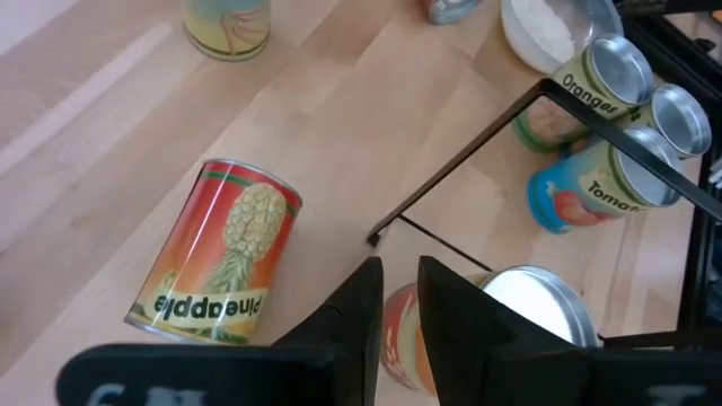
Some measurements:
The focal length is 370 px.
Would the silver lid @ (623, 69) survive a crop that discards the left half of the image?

Yes

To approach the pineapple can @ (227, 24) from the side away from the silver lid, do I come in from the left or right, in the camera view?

Left

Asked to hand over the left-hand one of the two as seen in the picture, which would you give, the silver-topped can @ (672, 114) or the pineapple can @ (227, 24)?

The pineapple can

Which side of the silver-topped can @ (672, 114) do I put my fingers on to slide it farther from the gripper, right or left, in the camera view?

Left

